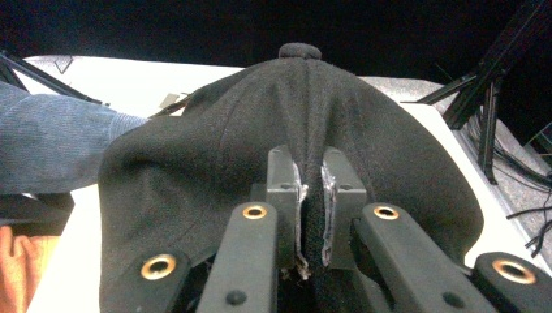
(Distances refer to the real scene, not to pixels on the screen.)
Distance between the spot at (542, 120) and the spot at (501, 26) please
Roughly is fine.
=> Looks like 0.42m.
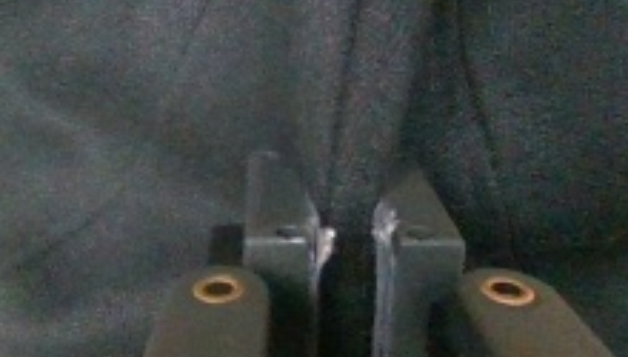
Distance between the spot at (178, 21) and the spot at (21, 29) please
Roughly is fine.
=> Looks like 0.05m.
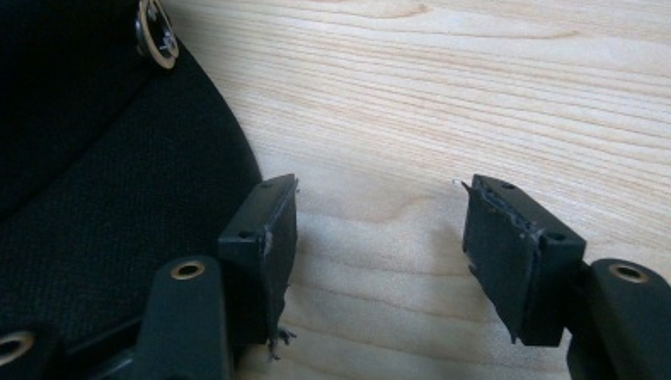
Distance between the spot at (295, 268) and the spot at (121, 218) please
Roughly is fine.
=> Looks like 0.05m.
